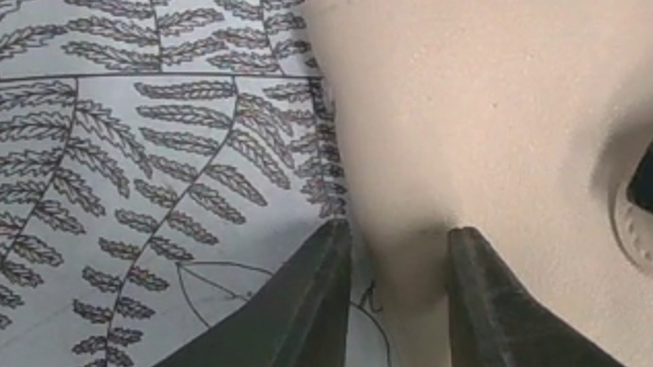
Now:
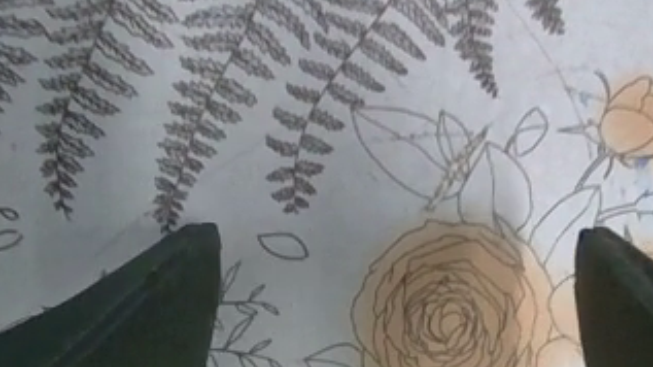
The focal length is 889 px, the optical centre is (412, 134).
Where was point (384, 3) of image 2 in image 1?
[219, 142]
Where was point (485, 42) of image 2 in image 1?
[336, 183]
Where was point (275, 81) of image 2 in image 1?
[85, 236]
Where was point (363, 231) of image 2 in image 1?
out of view
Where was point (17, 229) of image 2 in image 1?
out of view
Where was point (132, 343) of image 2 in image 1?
on the gripper
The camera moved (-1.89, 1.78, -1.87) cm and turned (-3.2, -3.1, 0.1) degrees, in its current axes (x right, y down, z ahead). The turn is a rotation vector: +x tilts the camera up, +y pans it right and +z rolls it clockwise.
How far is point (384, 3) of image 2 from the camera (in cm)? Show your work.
Same point in image 1: (219, 142)
Lens distortion: small
Corrected for the turn = (219, 142) rotated by (3.2, 3.1, -0.1) degrees = (269, 93)
Parallax in x = 269 - 384 = -115 px
Pixels from centre = 269 - 412 = -143 px
Depth = (focal length * move right - pixels from centre * move ahead) / parallax = (889 * (-1.89) - (-143) * (-1.87)) / (-115) = (-1680.21 - 267.41) / (-115) = -1947.62 / (-115) = 16.9 cm
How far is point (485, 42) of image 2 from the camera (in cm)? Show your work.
Same point in image 1: (336, 183)
Lens distortion: small
Corrected for the turn = (336, 183) rotated by (3.2, 3.1, -0.1) degrees = (384, 133)
Parallax in x = 384 - 485 = -101 px
Pixels from centre = 384 - 412 = -28 px
Depth = (focal length * move right - pixels from centre * move ahead) / parallax = (889 * (-1.89) - (-28) * (-1.87)) / (-101) = (-1680.21 - 52.36) / (-101) = -1732.57 / (-101) = 17.2 cm
